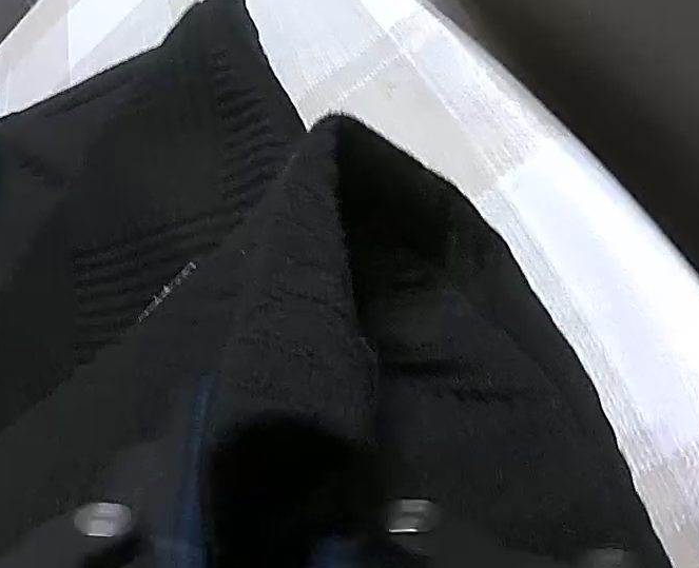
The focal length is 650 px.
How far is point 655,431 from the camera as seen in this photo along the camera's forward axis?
123 millimetres

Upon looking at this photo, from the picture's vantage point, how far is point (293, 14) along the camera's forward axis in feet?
0.766

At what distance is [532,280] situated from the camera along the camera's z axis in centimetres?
15.0

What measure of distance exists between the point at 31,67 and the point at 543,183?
1.136 feet

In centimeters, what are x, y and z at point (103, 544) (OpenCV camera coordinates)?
(-3.0, 3.4, 7.3)

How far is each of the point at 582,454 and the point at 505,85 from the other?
104 millimetres

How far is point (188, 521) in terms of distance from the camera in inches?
3.19

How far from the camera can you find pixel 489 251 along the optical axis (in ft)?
0.492

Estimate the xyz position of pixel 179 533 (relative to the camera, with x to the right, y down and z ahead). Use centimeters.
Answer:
(-2.1, 3.3, 7.9)

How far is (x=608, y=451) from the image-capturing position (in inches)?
4.81

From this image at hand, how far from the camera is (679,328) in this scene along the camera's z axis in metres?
0.129

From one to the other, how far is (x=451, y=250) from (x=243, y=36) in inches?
5.23

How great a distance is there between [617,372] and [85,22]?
0.346 meters

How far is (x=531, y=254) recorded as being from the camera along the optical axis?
0.499 feet

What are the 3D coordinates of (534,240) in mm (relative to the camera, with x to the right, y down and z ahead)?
(45, -10, 153)

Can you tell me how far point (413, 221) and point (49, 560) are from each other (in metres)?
0.111

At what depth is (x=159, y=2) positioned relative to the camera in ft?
0.970
